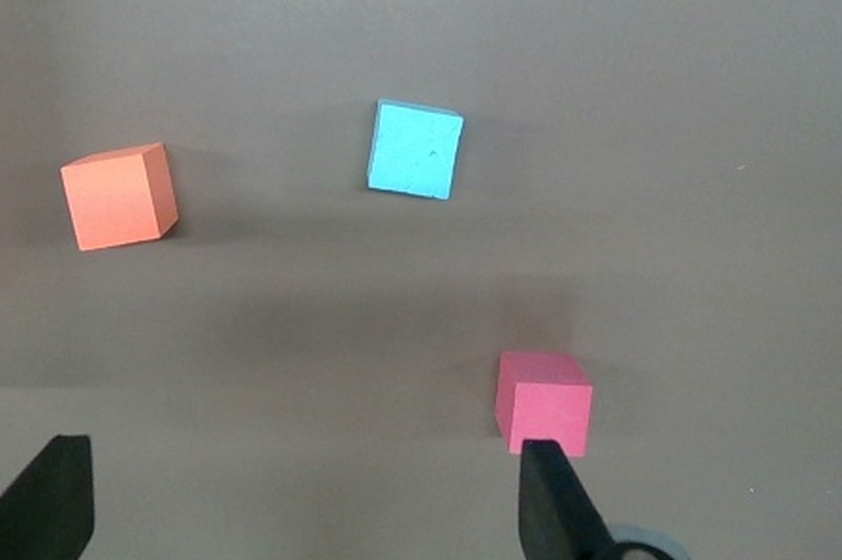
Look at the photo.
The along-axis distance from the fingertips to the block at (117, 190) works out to 350 mm.
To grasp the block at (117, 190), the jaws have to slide left.
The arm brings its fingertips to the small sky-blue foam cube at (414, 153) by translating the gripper 51 mm right, 51 mm up and 353 mm forward.
